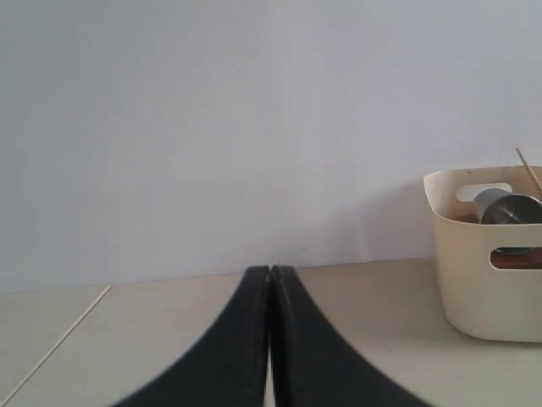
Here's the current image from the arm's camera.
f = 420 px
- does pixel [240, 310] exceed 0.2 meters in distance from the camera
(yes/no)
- no
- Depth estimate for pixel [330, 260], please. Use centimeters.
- 70.7 centimeters
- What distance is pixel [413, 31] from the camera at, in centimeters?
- 59.5 centimeters
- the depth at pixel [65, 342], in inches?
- 23.5 inches
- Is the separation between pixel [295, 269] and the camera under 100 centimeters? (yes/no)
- yes
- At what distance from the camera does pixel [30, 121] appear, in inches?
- 26.9 inches
